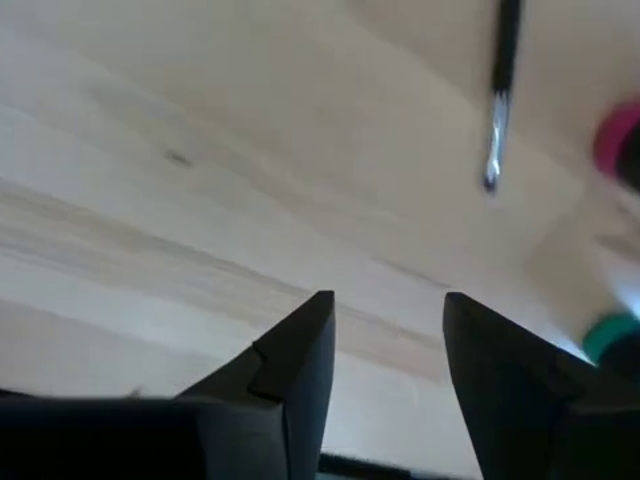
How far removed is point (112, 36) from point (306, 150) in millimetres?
63

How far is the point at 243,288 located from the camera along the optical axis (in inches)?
6.77

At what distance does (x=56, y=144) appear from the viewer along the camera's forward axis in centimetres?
13.6

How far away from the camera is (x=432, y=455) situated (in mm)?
254

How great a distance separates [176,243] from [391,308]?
0.092m

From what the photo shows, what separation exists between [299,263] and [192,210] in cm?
4.4

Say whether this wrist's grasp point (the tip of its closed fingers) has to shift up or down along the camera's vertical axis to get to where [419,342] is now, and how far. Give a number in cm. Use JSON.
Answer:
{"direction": "down", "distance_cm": 3.0}

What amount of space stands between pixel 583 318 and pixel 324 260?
14.0 centimetres

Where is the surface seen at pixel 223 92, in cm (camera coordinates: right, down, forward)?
(-2.9, -4.5, 13.3)

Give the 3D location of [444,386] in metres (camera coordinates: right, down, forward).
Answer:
(0.065, 0.076, 0.221)

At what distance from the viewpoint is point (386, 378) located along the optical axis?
0.691 ft

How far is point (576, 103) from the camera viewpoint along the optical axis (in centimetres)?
14.8

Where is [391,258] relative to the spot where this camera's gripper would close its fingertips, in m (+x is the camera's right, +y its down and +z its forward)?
(0.010, -0.010, 0.065)

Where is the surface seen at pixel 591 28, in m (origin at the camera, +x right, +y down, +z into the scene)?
(0.090, -0.070, 0.135)

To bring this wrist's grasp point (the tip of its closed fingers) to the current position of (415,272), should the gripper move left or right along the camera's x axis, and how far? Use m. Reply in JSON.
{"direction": "right", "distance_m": 0.021}

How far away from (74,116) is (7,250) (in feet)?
0.179

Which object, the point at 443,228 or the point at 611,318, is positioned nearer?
the point at 443,228

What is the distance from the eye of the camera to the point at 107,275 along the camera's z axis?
162 millimetres

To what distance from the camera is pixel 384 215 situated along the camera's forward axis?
6.40 inches

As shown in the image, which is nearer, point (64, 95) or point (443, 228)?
point (64, 95)

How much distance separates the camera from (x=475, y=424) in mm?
84

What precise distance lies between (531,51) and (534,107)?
1.9 centimetres

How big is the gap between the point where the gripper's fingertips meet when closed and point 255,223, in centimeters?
6.9

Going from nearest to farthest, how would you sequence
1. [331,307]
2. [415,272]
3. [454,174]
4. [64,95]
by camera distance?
1. [331,307]
2. [64,95]
3. [454,174]
4. [415,272]

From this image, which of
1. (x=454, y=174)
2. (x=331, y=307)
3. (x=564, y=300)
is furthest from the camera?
(x=564, y=300)

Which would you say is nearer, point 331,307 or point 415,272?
point 331,307

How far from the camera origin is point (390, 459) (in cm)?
25.0
